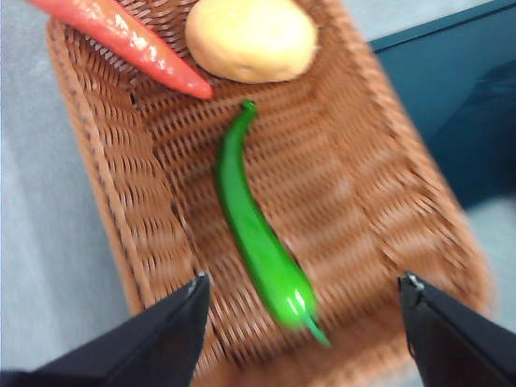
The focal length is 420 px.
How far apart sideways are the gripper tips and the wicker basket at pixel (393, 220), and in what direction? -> Right by 2.4 inches.
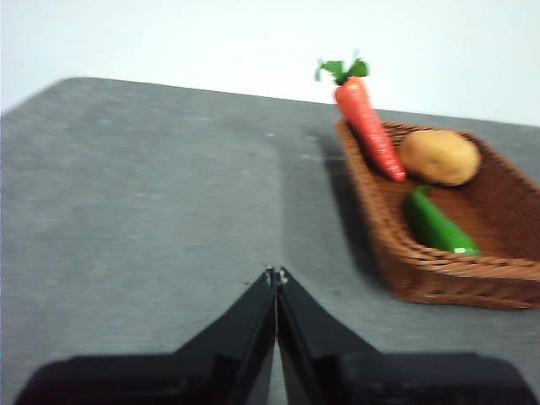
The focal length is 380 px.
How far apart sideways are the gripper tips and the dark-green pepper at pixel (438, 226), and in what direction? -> Right by 5.6 inches.
